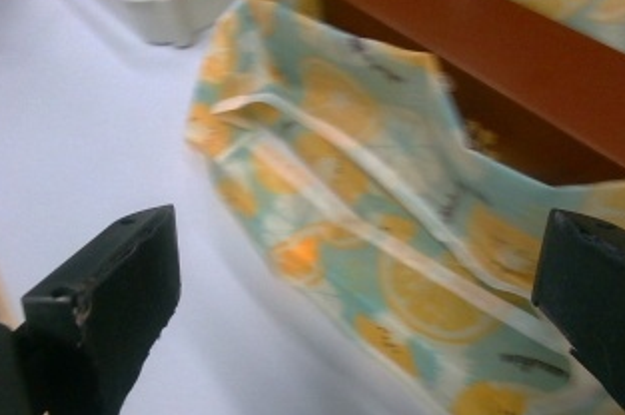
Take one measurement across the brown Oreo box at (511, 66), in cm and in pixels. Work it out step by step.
Physical size ≈ 5.7 cm
Edge pixels: (483, 127), (536, 13)
Size in pixels = √((536 - 483)² + (127 - 13)²) = 126 px
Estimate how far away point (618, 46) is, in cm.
19.0
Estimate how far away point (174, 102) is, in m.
0.272
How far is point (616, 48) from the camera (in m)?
0.191
